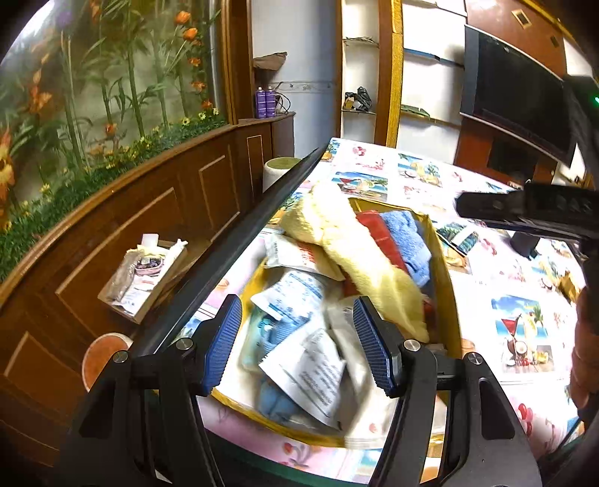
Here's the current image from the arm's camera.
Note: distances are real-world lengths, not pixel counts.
direct distance the spot at x=301, y=82–the spot at x=381, y=347: 183.8 cm.
red cloth pixel: x=378, y=232
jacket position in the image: Not in this picture.
nearest pick (the spot at x=206, y=329, the yellow towel @ x=347, y=244): The spot at x=206, y=329.
yellow-rimmed box pixel: x=443, y=293
